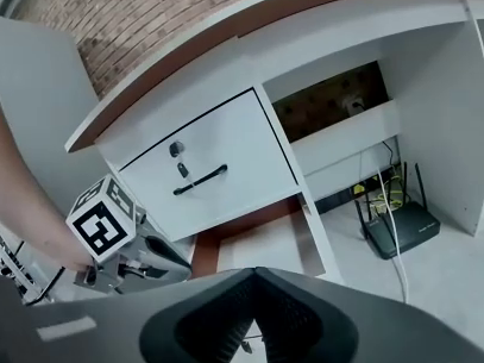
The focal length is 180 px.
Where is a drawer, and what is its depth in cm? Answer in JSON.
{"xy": [233, 137], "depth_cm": 27.5}
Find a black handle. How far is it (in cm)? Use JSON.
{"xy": [224, 168], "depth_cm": 28.5}
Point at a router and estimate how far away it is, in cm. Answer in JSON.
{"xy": [416, 223], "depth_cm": 52.2}
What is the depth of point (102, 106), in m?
0.194
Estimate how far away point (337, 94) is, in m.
0.719
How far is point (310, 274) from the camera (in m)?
0.326
